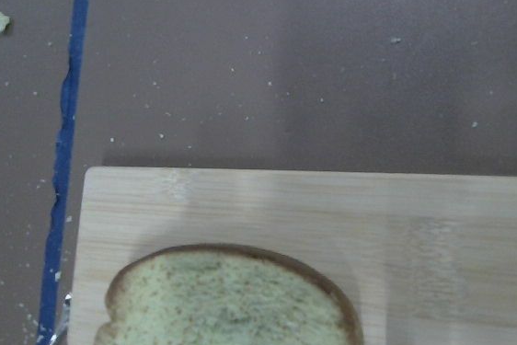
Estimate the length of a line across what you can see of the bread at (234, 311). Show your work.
True span ≈ 10.0 cm
Edge pixels: (108, 311), (354, 311)
Span in pixels = 354 − 108 = 246 px
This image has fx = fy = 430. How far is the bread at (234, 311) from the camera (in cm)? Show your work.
Depth = focal length × true span / span in pixels = 430 × 10.0 / 246 = 17.5 cm
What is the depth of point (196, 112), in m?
0.214
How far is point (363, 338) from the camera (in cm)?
16.6
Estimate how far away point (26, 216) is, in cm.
23.0
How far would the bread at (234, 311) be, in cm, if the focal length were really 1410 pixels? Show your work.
Depth = focal length × true span / span in pixels = 1410 × 10.0 / 246 = 57.3 cm
